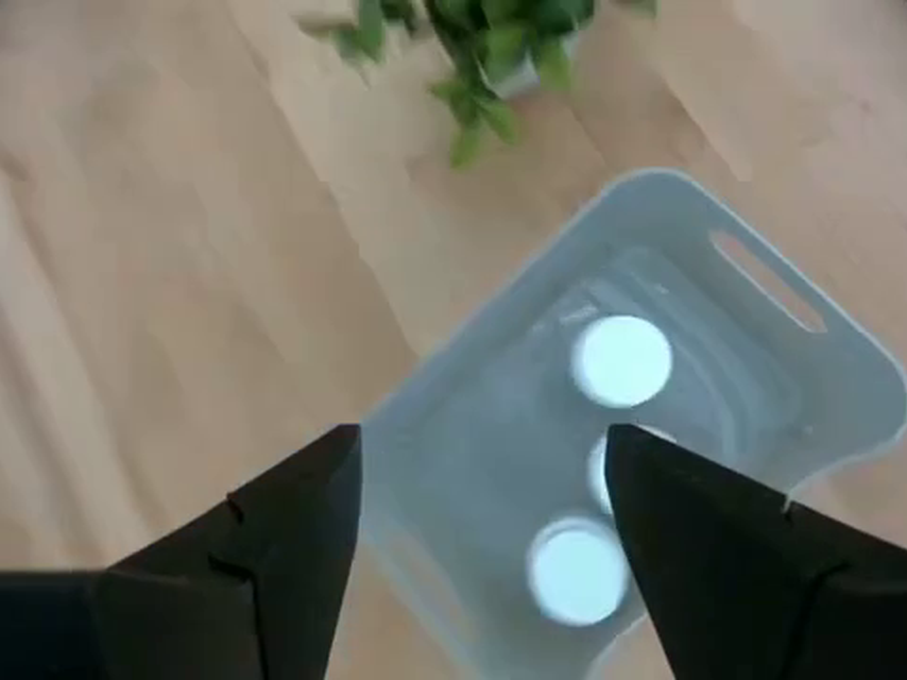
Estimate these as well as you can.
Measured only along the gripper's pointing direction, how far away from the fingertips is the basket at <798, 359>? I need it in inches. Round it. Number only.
6
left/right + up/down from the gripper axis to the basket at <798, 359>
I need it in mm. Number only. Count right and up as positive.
(156, -46)
